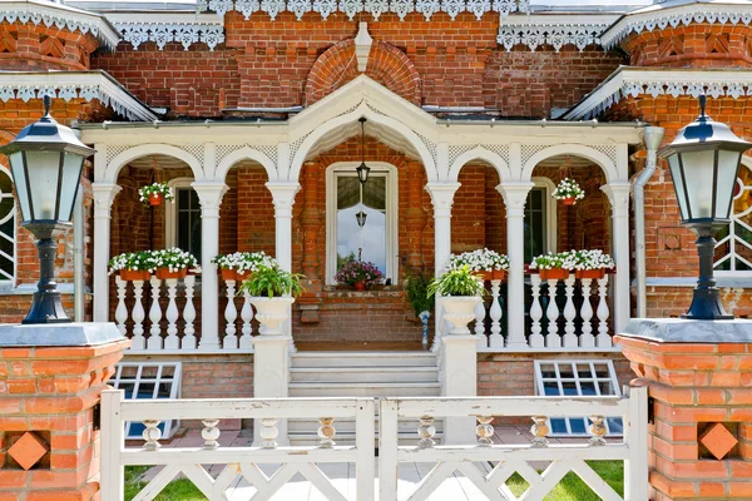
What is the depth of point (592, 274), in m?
8.76
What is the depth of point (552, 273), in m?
8.77
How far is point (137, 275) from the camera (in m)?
8.67
